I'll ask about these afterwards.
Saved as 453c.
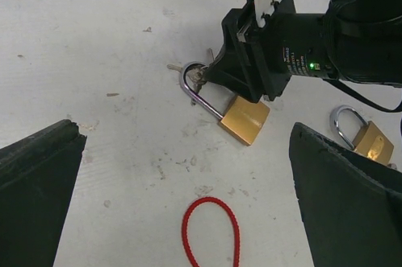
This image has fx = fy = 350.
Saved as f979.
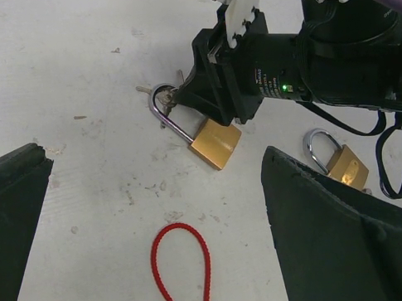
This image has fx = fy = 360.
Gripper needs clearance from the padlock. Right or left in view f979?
left
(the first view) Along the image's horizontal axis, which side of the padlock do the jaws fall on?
left
